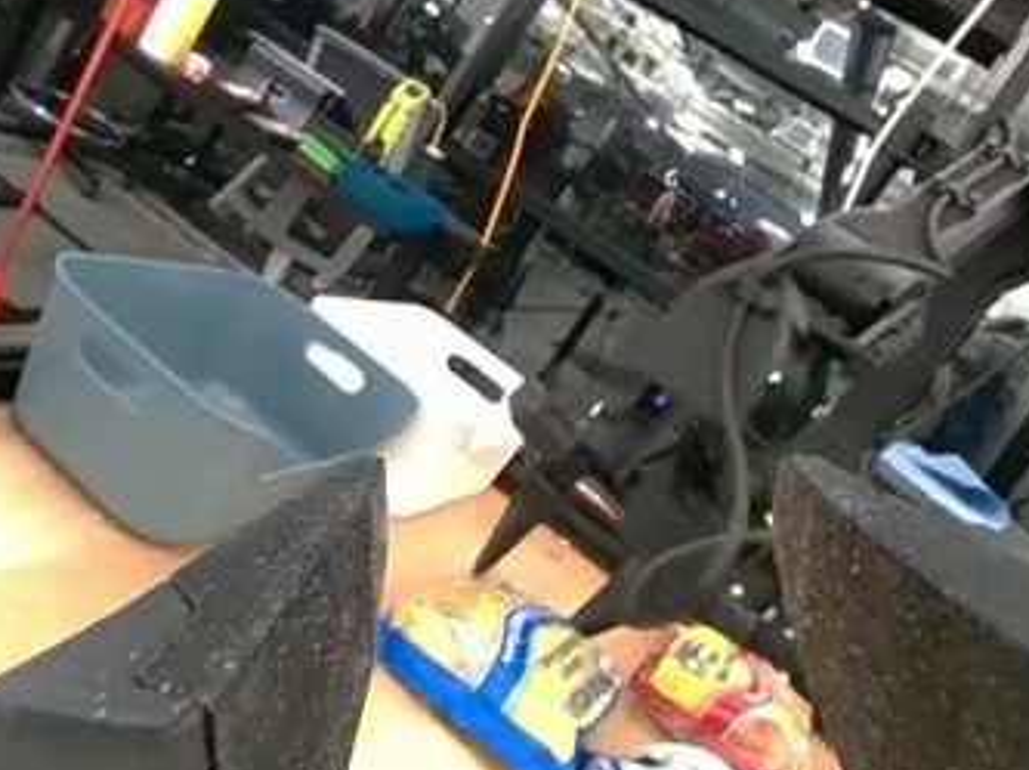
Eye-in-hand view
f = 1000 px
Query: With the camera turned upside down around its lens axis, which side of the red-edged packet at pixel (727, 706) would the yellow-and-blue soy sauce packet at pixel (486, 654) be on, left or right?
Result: Right.
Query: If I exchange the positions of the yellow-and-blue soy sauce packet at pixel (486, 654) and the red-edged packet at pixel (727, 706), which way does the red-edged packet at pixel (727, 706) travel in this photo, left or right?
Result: Left.
